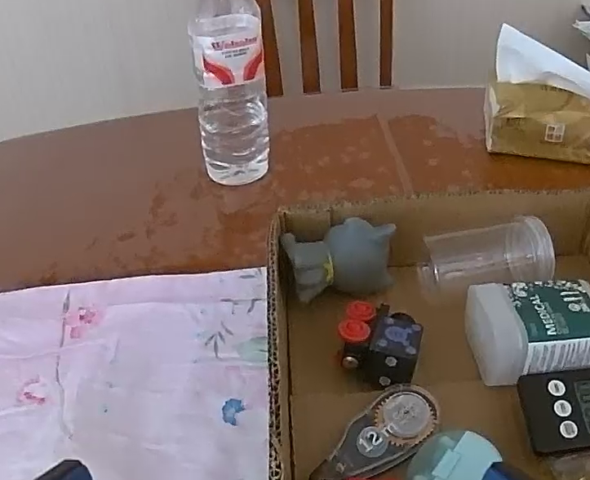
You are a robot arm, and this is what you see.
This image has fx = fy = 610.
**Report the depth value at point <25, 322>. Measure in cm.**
43.7 cm

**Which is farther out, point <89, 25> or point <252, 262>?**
point <89, 25>

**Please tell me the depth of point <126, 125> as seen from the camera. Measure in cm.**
68.1 cm

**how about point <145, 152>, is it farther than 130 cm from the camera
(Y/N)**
N

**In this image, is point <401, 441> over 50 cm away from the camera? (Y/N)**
N

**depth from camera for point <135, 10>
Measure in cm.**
120.7 cm

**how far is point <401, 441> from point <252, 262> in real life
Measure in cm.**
21.0 cm

